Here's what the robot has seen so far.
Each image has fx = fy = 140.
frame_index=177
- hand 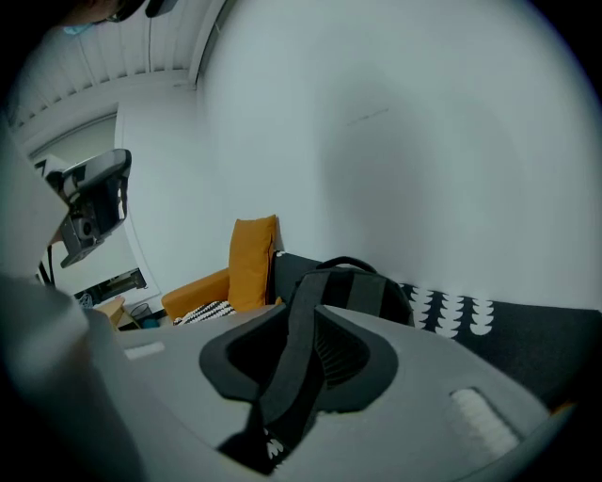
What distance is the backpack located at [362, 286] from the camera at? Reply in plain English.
That's 245 mm.
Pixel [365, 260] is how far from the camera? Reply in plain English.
I'd estimate 341 mm.
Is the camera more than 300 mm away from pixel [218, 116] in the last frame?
yes
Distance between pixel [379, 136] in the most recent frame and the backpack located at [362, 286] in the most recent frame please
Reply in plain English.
I get 289 mm.
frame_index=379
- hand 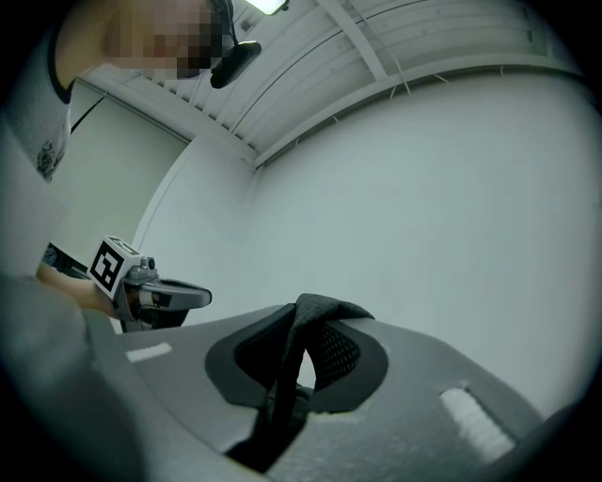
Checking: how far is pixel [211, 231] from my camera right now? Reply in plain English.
Pixel [211, 231] sits about 1456 mm away.
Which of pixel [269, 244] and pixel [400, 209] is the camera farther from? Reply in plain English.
Farther: pixel [269, 244]
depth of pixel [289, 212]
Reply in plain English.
1078 mm or so.
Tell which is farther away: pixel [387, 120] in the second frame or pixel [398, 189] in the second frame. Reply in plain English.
Pixel [387, 120] in the second frame, it's more distant.
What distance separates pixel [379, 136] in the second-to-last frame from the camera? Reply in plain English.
It's roughly 222 mm from the lens.
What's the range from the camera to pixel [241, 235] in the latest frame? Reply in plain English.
It's 1501 mm away.
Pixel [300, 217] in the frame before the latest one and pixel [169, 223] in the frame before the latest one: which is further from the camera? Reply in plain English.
Farther: pixel [169, 223] in the frame before the latest one
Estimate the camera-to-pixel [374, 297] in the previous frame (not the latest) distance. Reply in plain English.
218 mm.
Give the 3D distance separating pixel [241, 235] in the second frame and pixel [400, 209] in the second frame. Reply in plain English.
~1463 mm
